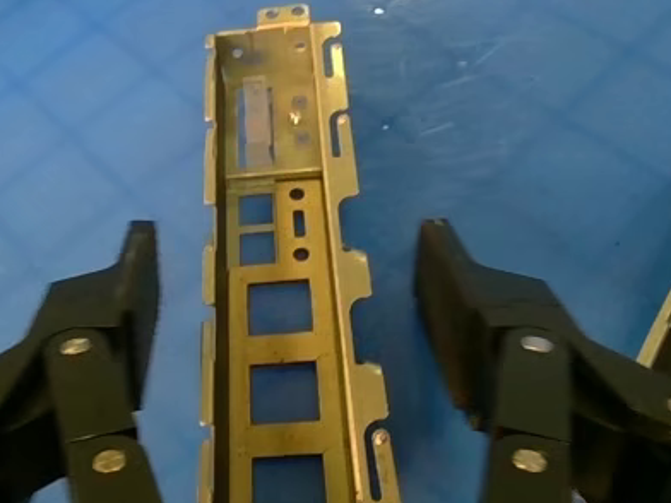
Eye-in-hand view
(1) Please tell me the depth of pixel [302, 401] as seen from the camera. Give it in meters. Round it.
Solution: 0.16
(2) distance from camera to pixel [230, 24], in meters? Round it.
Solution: 0.22
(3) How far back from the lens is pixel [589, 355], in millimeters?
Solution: 122
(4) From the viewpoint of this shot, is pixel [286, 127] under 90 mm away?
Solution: No
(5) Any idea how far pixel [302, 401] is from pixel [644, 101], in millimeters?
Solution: 121
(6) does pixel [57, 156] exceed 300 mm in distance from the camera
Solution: No
